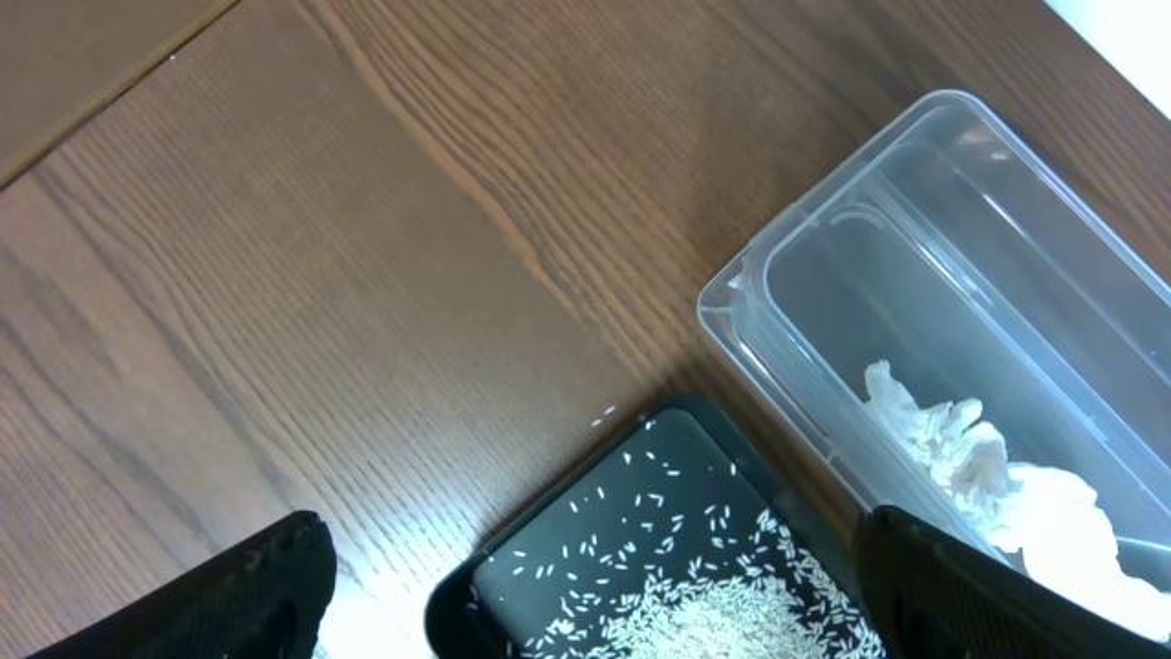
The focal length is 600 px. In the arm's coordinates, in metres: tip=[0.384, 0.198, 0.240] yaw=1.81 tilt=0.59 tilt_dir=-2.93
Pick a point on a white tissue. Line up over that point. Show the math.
White tissue: at (1034, 513)
Spot straight below the gripper: (578, 445)
Gap right in the image ≈ 0.232 m
Gap up in the image ≈ -0.030 m
Image right, in the arm's axes = (cos(yaw), sin(yaw)) = (cos(1.81), sin(1.81)) = (-0.237, 0.972)
Image up, in the arm's axes = (-sin(yaw), cos(yaw)) = (-0.972, -0.237)
Move = gap right × image right + gap up × image up = 0.232 × (-0.237, 0.972) + (-0.030) × (-0.972, -0.237) = (-0.026, 0.233) m
New position = tip + move = (0.384, 0.198) + (-0.026, 0.233) = (0.358, 0.431) m
Distance to move = √((-0.026)² + 0.233²) = 0.234 m
Lined up before the move (within 0.02 m)? 0.234 ≥ 0.02, so no
